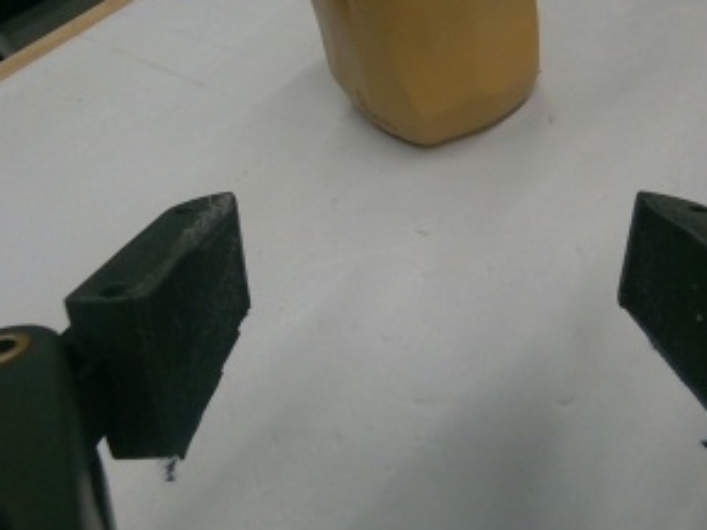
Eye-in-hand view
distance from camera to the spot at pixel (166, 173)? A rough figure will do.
0.24m
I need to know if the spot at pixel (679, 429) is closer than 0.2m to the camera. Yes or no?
Yes
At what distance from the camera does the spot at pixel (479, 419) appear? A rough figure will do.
0.13m
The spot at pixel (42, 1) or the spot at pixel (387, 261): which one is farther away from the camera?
The spot at pixel (42, 1)
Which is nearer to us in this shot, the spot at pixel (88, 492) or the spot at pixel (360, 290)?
The spot at pixel (88, 492)
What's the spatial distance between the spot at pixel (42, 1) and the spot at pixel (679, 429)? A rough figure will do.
1.75m
